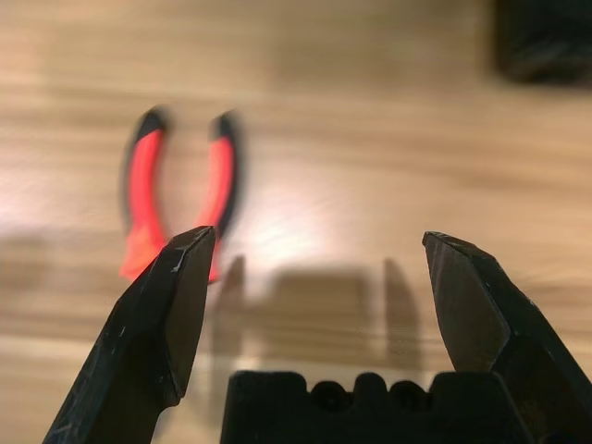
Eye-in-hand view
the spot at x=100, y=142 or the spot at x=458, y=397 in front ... The spot at x=458, y=397
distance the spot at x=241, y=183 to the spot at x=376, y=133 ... 8.0 centimetres
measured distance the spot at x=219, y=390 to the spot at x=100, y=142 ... 14.9 centimetres
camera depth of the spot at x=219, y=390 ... 18.1 centimetres
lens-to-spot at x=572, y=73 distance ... 19.8 centimetres
